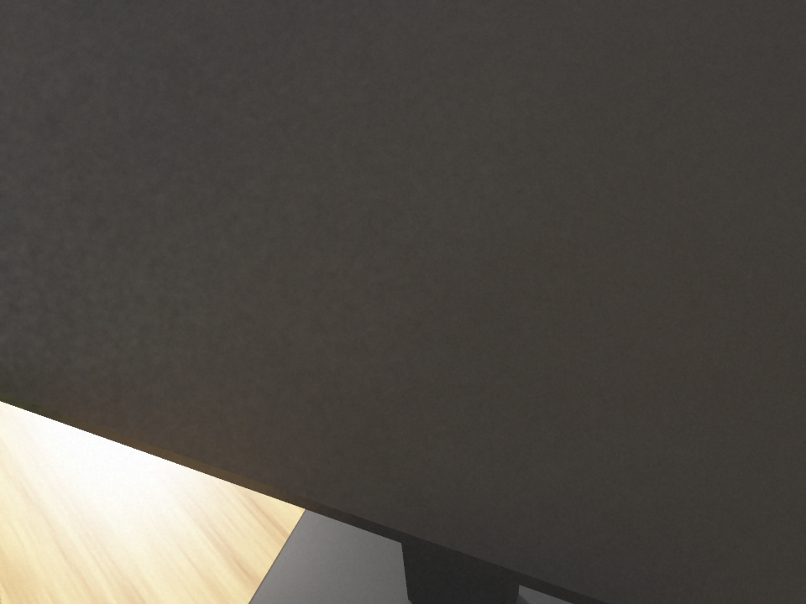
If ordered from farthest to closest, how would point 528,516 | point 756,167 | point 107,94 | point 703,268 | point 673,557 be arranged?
point 528,516
point 673,557
point 107,94
point 703,268
point 756,167

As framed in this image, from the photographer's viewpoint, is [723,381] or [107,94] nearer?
[723,381]

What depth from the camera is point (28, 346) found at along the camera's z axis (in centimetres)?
35.1

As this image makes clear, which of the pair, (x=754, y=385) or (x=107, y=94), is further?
(x=107, y=94)

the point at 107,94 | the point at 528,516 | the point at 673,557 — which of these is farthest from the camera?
the point at 528,516

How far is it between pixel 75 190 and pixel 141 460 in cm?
27.4

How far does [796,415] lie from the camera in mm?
190

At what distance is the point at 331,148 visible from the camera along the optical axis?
0.197 m

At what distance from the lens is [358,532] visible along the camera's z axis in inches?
16.24

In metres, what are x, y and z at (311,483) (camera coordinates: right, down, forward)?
(-0.043, 0.084, 0.322)

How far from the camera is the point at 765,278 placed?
6.64 inches

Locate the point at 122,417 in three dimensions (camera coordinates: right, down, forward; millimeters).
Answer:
(-145, 60, 358)

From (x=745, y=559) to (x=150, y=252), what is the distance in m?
0.238

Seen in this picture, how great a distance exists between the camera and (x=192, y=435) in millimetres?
339

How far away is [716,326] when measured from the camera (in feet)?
0.599

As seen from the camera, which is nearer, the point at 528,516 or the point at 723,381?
the point at 723,381

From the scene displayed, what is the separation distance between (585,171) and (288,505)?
33.8cm

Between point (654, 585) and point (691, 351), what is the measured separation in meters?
0.121

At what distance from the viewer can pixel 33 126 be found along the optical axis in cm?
24.3

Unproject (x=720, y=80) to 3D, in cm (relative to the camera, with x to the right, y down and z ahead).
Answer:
(6.7, -4.6, 14.5)

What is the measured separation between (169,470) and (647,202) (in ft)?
1.302

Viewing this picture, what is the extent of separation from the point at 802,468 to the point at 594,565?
99 millimetres

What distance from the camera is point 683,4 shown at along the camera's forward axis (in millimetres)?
139
